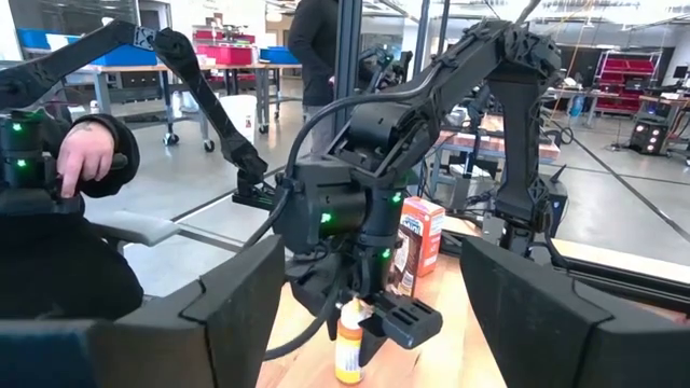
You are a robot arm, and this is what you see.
Give me the depth of the surface at 188,144. In millimetres, please. Return JSON.
Answer: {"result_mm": 4520}
From the camera's viewpoint, is the surface at 527,264 closer in than the surface at 316,202? Return JSON.
Answer: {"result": true}
how far is it the surface at 577,362 to the surface at 188,144
In millimetres, please. Return JSON.
Answer: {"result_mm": 4949}
Please tell me the depth of the surface at 408,305 as seen from the camera. In millimetres, please. Return JSON.
Answer: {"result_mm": 331}
Quick one: depth of the surface at 399,120? In millimetres, please. Return JSON.
Answer: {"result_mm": 302}
